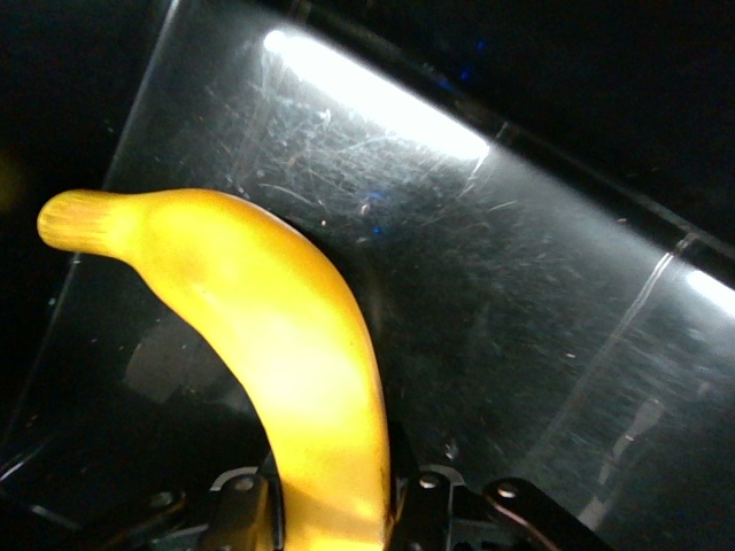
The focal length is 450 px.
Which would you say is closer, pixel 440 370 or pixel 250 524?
pixel 250 524

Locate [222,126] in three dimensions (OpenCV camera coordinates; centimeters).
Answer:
(-4.7, -4.9, 14.0)

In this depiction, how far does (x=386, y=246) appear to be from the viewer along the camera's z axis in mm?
147

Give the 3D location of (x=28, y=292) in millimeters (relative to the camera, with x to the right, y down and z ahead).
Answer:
(-110, 4, 141)

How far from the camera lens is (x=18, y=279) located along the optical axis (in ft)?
0.443

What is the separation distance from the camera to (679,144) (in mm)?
106

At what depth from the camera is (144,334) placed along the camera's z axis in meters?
0.159

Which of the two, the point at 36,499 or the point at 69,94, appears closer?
the point at 69,94

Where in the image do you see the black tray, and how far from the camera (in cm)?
(540, 310), 14.9 cm

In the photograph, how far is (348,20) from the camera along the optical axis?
0.130 m

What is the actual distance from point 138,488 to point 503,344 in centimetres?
15.2

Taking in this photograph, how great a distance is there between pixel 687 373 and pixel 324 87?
155mm

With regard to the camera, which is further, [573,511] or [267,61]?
[573,511]

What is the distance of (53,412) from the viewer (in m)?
0.168

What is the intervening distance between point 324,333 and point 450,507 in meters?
0.055

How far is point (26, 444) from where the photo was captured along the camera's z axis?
6.75 inches

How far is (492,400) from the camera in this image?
0.158m

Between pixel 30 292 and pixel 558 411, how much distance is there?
183 mm
